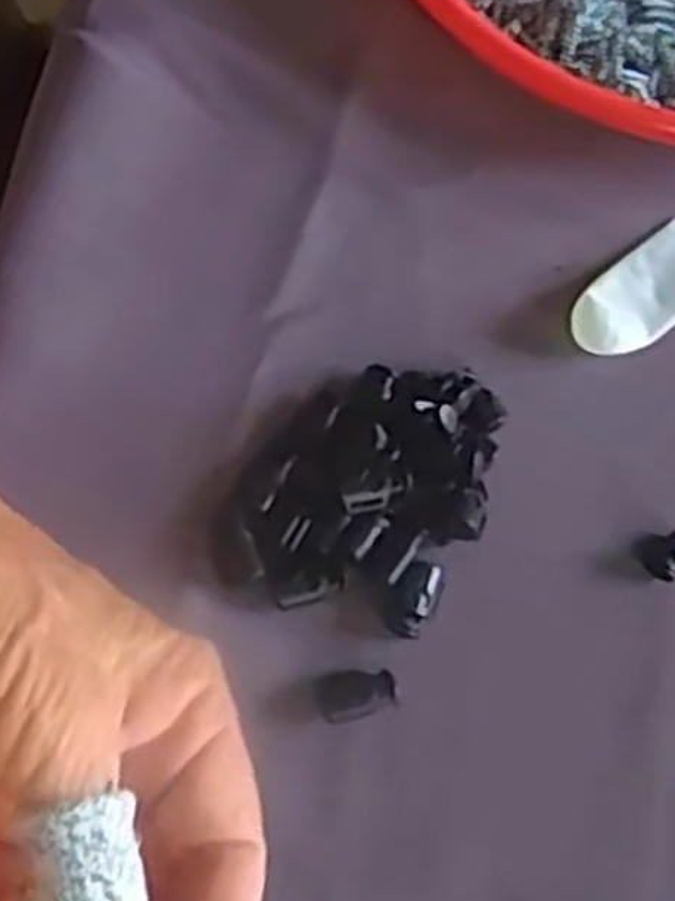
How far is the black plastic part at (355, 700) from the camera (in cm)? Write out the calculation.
Edges: (313, 701), (397, 684)
Actual size ~ 2.3 cm
Apparent size = sqrt((397 - 313)**2 + (701 - 684)**2) = 86 px
Focal length ~ 1170 px
Distance from the camera = focal length * actual size / apparent size = 1170 * 2.3 / 86 = 31.3 cm
